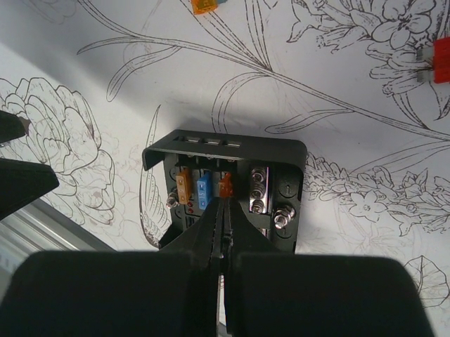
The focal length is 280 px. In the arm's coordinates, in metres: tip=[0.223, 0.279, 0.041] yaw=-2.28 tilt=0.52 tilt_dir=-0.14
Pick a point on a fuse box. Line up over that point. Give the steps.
Fuse box: pixel (258, 171)
Where the gripper would land: (235, 174)
Gap right in the picture ~ 0.020 m
Gap up in the picture ~ 0.018 m
Picture right, in the arm's axes = (cos(yaw), sin(yaw)) = (cos(-2.28), sin(-2.28)) = (-0.651, -0.759)
Picture up, in the arm's axes = (-sin(yaw), cos(yaw)) = (0.759, -0.651)
Move = gap right * picture right + gap up * picture up = 0.020 * (-0.651, -0.759) + 0.018 * (0.759, -0.651) = (0.001, -0.027) m
New position = tip + move = (0.223, 0.279) + (0.001, -0.027) = (0.224, 0.252) m
Length of the move = sqrt(0.001**2 + (-0.027)**2) = 0.027 m
Already lined up (within 0.02 m)? 0.027 >= 0.02, so no
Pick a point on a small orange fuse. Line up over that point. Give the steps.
Small orange fuse: pixel (183, 177)
Where the gripper would land: (235, 174)
Gap right in the picture ~ -0.020 m
Gap up in the picture ~ 0.011 m
Picture right, in the arm's axes = (cos(yaw), sin(yaw)) = (cos(-2.28), sin(-2.28)) = (-0.651, -0.759)
Picture up, in the arm's axes = (-sin(yaw), cos(yaw)) = (0.759, -0.651)
Move = gap right * picture right + gap up * picture up = -0.020 * (-0.651, -0.759) + 0.011 * (0.759, -0.651) = (0.021, 0.008) m
New position = tip + move = (0.223, 0.279) + (0.021, 0.008) = (0.244, 0.287) m
Length of the move = sqrt(0.021**2 + 0.008**2) = 0.022 m
Already lined up (within 0.02 m)? 0.022 >= 0.02, so no
